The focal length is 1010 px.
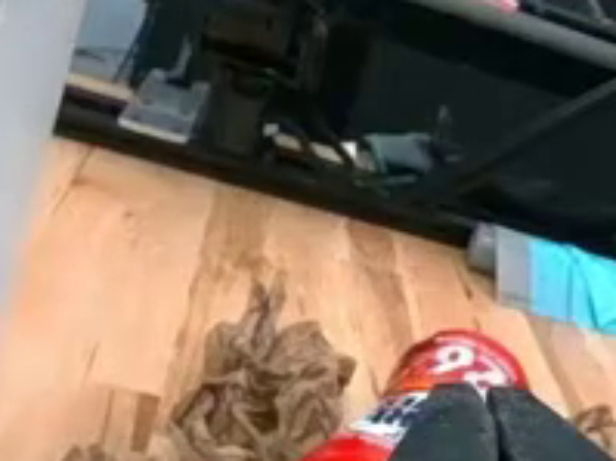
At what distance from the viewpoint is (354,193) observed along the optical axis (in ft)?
2.374

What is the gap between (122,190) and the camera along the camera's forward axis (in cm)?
63.5

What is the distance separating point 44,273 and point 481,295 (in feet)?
0.915

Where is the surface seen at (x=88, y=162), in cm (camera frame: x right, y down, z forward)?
(-13.9, -4.3, 66.6)

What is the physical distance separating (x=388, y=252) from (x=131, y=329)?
23.8 centimetres

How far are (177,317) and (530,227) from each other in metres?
0.393

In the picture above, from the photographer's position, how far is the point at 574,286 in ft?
2.244

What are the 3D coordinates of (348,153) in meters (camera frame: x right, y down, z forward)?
(0.033, -0.060, 0.794)

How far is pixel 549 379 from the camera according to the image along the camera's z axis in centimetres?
55.7

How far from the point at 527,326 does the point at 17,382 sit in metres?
0.325

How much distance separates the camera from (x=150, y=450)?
39.6 cm

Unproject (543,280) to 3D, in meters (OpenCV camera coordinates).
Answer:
(0.163, 0.034, 0.682)

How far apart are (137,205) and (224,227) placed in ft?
0.175

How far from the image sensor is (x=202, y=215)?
635 mm

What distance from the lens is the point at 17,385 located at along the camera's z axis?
1.352 feet

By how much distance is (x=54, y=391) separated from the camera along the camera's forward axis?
1.359ft

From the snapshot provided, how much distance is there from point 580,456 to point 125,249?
1.608ft

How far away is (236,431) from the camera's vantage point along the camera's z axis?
41.9 centimetres
